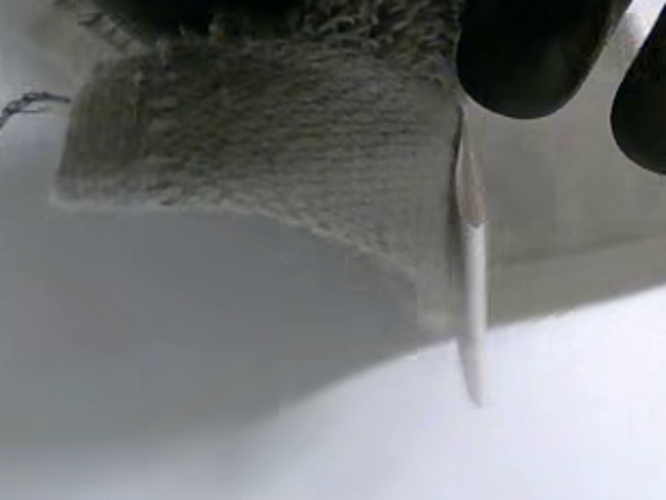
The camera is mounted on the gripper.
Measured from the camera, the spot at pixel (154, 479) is 0.20 m away.
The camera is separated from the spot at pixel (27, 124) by 0.21 m.
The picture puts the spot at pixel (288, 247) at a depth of 0.24 m.
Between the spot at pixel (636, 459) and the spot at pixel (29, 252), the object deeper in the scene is the spot at pixel (636, 459).
